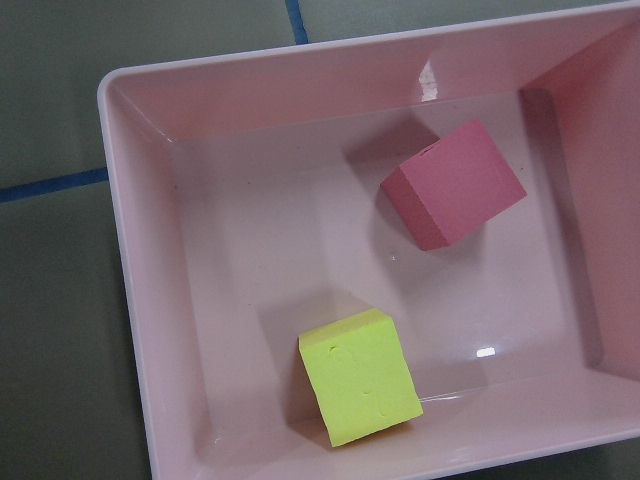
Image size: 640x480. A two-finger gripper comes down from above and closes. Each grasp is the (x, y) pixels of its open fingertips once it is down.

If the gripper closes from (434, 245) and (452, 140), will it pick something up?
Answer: No

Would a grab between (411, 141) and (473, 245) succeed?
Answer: Yes

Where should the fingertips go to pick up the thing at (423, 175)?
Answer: [[414, 142], [485, 234]]

